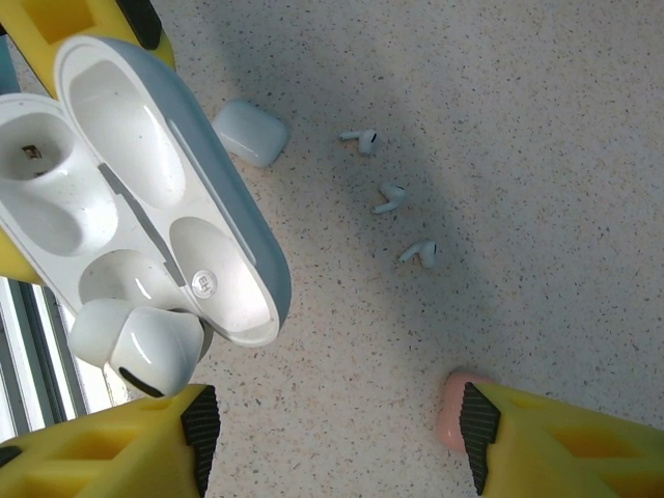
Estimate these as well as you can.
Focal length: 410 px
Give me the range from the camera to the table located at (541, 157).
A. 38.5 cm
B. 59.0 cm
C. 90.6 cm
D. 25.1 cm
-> A
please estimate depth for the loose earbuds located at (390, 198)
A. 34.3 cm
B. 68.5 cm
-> A
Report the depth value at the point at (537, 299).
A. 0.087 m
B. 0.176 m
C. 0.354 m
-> C
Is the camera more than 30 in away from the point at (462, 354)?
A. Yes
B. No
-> B
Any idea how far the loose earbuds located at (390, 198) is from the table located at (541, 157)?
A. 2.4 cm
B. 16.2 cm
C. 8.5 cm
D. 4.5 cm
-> B
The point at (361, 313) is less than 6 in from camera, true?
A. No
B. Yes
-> A
